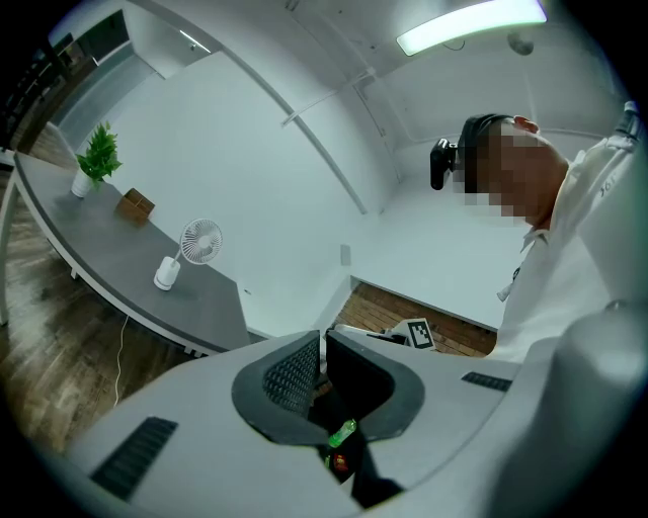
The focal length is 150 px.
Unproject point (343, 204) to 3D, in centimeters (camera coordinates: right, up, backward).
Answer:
(22.5, 56.2, -157.5)

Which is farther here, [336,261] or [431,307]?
[336,261]

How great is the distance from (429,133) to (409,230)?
1.254 metres

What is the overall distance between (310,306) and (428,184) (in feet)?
6.863

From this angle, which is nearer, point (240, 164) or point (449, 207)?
point (240, 164)

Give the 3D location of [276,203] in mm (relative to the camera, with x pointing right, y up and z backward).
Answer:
(-371, 439, -1186)

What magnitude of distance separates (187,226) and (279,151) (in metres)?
1.081

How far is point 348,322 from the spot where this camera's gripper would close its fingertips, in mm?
1491

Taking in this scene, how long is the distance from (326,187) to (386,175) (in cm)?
99.2

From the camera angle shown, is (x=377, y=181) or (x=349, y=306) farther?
(x=377, y=181)

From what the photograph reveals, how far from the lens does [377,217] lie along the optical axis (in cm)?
177.8

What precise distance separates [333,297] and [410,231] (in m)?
1.063

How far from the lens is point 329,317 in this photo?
154.6cm

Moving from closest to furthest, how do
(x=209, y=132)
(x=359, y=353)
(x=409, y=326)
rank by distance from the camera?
(x=359, y=353), (x=409, y=326), (x=209, y=132)

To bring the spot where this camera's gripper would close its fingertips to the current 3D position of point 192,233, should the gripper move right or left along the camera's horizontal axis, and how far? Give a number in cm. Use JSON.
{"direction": "left", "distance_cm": 39.2}

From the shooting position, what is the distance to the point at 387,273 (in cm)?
137.5

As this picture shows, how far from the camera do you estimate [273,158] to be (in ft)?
3.554

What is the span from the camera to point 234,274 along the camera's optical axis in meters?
1.101

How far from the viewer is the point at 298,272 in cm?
142.1

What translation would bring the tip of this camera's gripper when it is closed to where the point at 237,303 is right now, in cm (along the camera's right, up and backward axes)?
(-49.4, -20.7, -68.5)

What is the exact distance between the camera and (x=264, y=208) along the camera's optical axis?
1.141 metres

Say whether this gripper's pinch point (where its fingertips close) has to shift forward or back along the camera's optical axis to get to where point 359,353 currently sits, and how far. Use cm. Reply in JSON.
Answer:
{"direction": "back", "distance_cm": 3.8}

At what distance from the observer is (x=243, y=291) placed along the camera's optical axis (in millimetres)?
1114

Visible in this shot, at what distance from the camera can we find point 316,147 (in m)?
1.264

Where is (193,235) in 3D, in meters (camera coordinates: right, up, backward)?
(-0.383, 0.067, -0.377)

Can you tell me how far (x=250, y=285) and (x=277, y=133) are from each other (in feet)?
4.260

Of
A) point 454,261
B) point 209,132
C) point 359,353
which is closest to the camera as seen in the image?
point 359,353
